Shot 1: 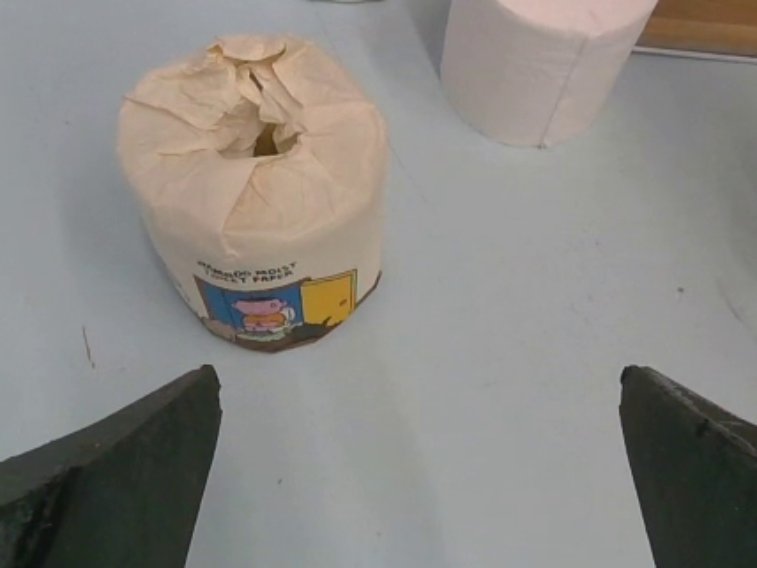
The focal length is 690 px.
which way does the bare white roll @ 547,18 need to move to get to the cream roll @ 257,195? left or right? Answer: left
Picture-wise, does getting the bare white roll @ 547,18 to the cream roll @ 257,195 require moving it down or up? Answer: down
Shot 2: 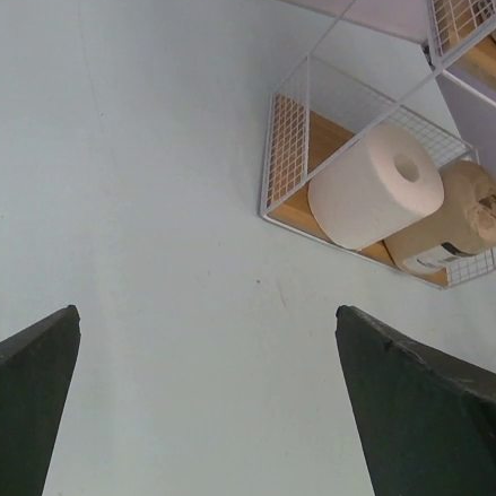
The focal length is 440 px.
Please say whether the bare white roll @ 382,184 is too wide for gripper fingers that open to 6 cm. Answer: Yep
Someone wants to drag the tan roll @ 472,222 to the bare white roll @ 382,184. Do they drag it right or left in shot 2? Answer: left
